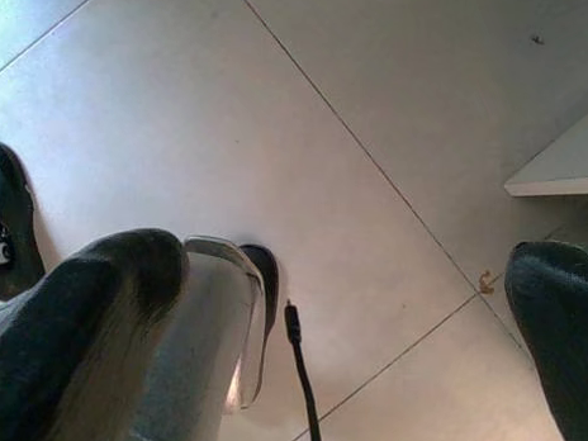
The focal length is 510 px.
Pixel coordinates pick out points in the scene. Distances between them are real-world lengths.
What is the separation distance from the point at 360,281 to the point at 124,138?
0.337 m

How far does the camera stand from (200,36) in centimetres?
61.5

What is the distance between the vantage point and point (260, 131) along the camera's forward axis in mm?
625

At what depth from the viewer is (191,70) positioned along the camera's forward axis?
2.032 feet

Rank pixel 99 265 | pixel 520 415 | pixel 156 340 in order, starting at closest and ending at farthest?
pixel 99 265 → pixel 156 340 → pixel 520 415

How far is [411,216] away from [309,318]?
7.06 inches

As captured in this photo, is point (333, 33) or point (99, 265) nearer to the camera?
point (99, 265)

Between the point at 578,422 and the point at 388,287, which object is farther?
the point at 388,287

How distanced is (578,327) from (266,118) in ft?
1.874

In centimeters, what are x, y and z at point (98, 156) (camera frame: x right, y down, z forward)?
(-23.6, -7.7, 62.8)

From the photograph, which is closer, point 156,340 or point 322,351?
point 156,340

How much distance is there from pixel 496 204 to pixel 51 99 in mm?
556

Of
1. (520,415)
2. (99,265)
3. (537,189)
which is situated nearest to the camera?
(99,265)

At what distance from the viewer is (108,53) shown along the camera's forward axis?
0.617 meters

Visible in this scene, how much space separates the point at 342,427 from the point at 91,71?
1.765 feet

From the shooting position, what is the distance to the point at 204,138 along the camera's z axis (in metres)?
0.626

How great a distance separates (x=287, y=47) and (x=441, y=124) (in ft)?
0.687

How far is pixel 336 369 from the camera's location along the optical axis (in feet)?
2.125

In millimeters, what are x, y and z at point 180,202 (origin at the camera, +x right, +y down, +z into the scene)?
(-138, -23, 633)

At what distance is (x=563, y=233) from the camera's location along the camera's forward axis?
636mm

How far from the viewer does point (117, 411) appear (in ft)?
0.256

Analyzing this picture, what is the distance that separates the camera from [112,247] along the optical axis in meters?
0.082

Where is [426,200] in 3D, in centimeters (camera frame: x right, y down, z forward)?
(16.4, -2.4, 62.9)
